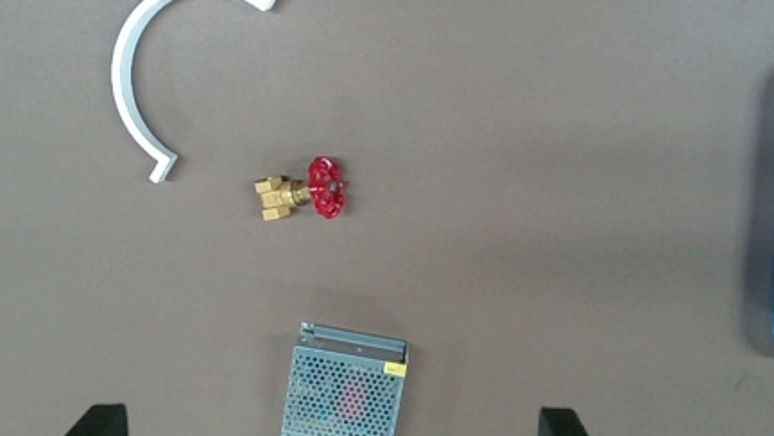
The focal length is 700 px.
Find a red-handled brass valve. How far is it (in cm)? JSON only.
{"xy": [282, 194], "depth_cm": 58.9}
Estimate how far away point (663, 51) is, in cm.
57.8
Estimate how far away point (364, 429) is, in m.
0.616
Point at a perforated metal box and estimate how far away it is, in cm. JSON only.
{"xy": [344, 383], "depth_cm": 60.8}
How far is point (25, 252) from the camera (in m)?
0.632
